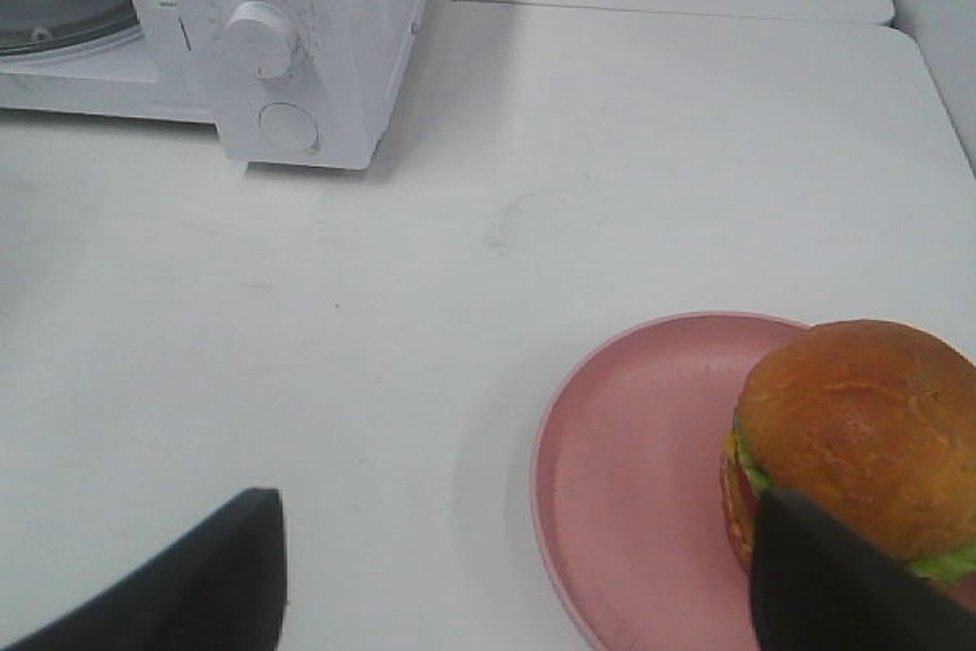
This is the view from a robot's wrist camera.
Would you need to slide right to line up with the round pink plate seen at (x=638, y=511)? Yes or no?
yes
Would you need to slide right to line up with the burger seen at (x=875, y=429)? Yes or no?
yes
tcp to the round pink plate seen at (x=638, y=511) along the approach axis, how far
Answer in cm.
About 22.2 centimeters along the axis.
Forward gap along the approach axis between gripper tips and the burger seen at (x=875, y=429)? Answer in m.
Roughly 0.163 meters ahead of the tips.
